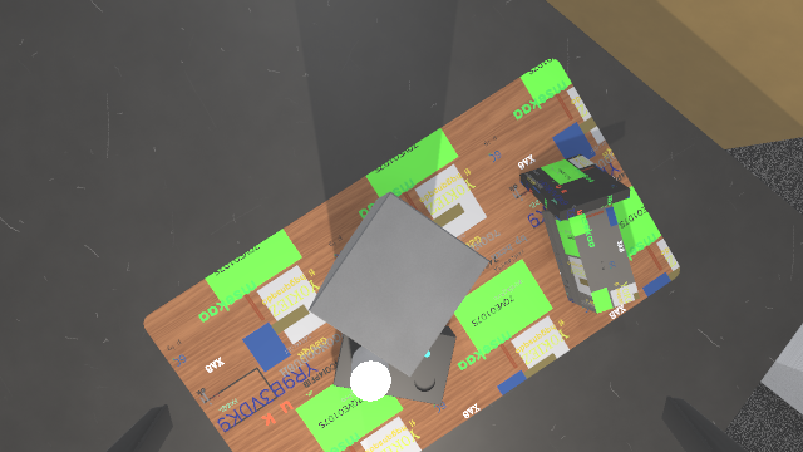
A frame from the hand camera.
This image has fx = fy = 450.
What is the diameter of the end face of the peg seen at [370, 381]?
around 1.3in
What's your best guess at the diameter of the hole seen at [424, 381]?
around 0.8in
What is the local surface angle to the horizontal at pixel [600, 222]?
around 0°
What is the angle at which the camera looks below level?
around 85°
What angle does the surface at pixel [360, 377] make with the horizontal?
around 1°
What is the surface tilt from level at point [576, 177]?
around 59°
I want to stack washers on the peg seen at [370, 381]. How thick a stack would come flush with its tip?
around 1.8in
